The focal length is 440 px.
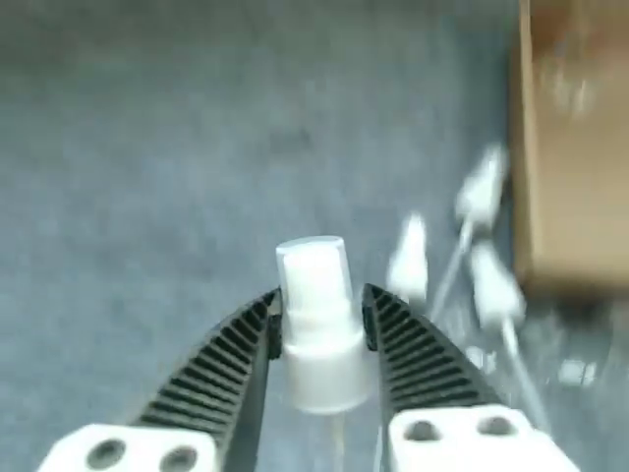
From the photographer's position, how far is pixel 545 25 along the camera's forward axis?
31.6 cm

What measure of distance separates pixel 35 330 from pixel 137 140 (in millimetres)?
158

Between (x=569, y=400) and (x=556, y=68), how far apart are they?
214 millimetres

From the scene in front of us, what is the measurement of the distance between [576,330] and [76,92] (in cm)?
41.4

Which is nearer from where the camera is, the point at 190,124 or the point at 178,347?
the point at 178,347

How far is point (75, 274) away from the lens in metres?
0.32

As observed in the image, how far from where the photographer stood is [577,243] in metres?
0.26

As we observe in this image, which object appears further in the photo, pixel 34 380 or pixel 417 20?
pixel 417 20

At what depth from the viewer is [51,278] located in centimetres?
32.5

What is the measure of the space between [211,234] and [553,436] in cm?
24.0

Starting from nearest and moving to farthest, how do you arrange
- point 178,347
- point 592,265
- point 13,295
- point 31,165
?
point 592,265
point 178,347
point 13,295
point 31,165

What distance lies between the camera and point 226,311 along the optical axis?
293mm

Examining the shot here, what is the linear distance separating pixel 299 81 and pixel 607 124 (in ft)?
0.69

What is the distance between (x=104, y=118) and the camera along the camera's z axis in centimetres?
36.5

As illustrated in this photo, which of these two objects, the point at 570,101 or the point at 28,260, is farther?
the point at 28,260

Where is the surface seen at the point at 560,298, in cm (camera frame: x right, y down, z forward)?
(14.2, 3.7, 25.8)

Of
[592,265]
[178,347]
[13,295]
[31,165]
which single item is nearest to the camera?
[592,265]

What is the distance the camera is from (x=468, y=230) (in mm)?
276

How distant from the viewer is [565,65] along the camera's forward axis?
302 millimetres

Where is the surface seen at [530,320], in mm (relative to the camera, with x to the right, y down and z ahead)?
(124, 49, 257)

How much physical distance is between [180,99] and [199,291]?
159 mm

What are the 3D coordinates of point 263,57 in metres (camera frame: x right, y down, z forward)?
(-0.041, -0.141, 0.354)

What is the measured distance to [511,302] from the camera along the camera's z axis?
0.25 m
